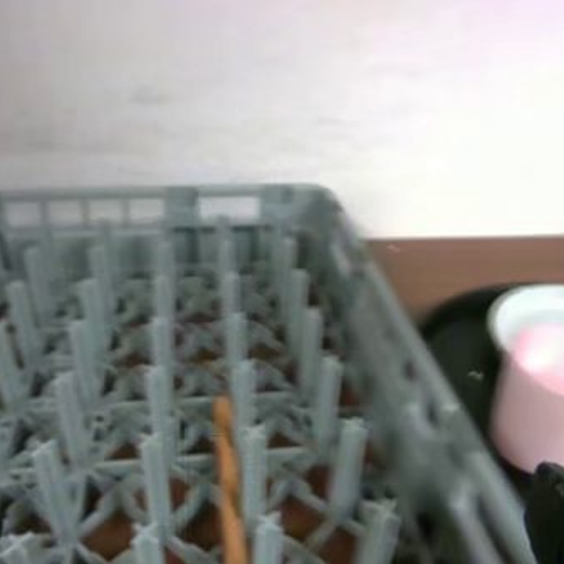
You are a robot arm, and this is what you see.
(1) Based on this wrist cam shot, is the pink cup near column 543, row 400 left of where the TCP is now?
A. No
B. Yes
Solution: A. No
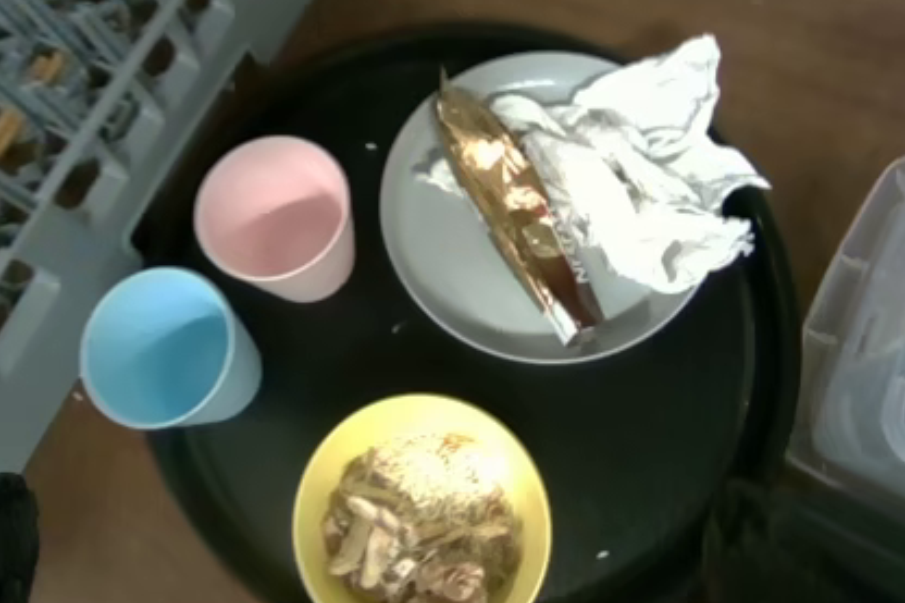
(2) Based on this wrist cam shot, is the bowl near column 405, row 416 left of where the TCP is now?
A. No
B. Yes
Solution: A. No
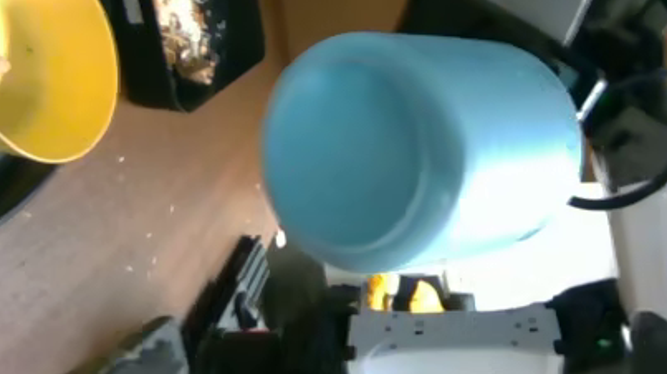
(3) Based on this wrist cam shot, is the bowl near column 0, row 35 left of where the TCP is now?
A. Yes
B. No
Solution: A. Yes
